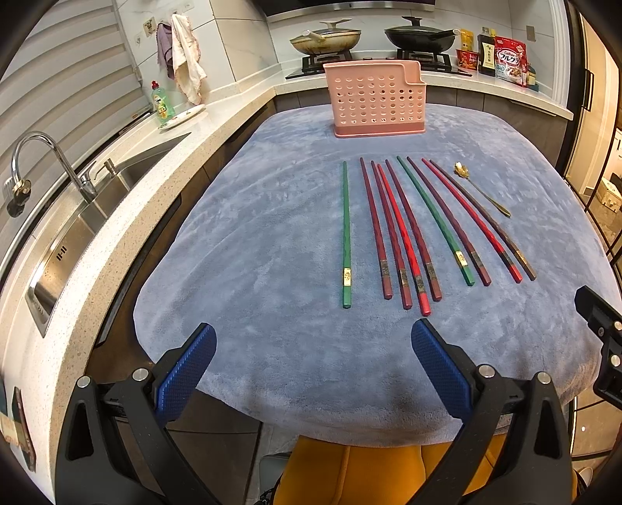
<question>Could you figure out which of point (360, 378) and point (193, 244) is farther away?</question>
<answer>point (193, 244)</answer>
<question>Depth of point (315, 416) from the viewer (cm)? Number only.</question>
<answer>15.8</answer>
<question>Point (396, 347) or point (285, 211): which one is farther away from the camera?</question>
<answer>point (285, 211)</answer>
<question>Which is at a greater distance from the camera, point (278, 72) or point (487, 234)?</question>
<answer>point (278, 72)</answer>
